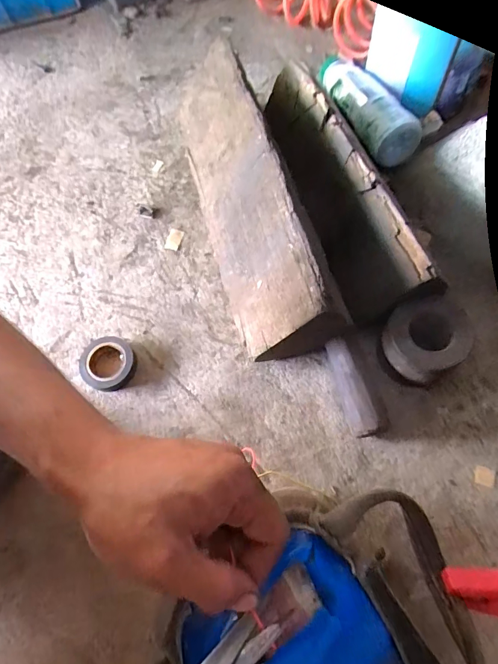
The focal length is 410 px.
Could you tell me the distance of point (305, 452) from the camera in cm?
41.6

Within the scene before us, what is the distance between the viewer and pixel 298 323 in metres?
0.38

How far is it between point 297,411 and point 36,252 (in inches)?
15.42

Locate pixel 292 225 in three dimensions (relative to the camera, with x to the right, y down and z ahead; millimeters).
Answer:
(42, -104, 394)

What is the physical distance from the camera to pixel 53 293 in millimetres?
504

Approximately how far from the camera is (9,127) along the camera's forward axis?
24.64 inches

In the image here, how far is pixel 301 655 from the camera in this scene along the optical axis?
0.726 feet

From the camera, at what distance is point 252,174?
0.46 m

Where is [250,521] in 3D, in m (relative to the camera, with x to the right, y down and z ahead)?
(0.001, 0.093, 0.200)

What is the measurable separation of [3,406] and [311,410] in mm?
299

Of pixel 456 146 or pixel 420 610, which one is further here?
pixel 456 146

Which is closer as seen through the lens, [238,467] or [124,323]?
[238,467]

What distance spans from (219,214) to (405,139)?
267mm

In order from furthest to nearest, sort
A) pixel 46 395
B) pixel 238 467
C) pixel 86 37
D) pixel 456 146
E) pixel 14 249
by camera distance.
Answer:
pixel 86 37, pixel 14 249, pixel 456 146, pixel 46 395, pixel 238 467

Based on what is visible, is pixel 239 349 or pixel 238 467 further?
pixel 239 349

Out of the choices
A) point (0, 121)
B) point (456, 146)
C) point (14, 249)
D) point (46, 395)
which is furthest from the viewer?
point (0, 121)

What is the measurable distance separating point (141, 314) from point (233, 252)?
13.5 centimetres

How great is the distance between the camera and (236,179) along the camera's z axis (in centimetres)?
47.4

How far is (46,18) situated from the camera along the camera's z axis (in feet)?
2.49

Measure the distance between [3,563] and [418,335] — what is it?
0.46m

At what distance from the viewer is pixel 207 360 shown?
0.46 meters

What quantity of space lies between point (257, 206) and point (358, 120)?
0.822ft

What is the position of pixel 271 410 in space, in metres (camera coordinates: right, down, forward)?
(0.024, 0.084, 0.436)
